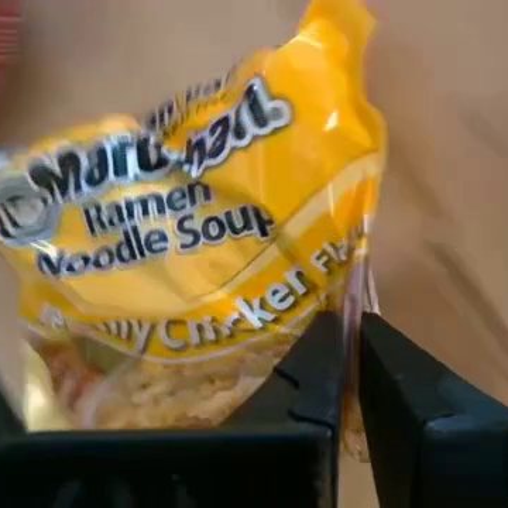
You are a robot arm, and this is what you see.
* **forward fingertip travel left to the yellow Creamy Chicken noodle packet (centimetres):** 1.1
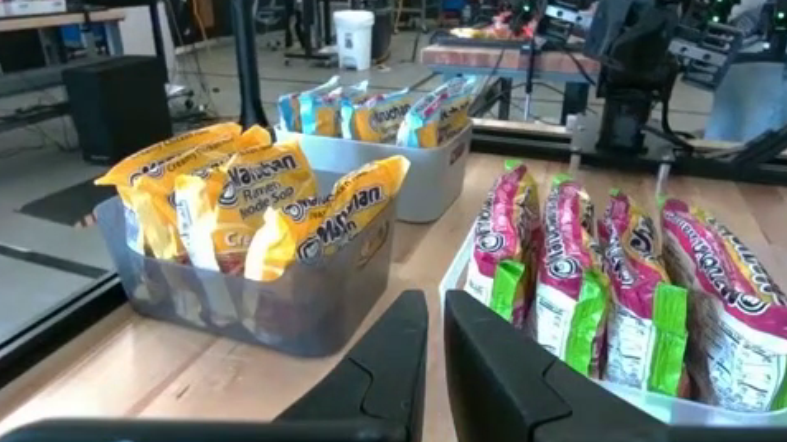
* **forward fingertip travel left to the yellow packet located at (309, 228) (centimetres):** 20.3
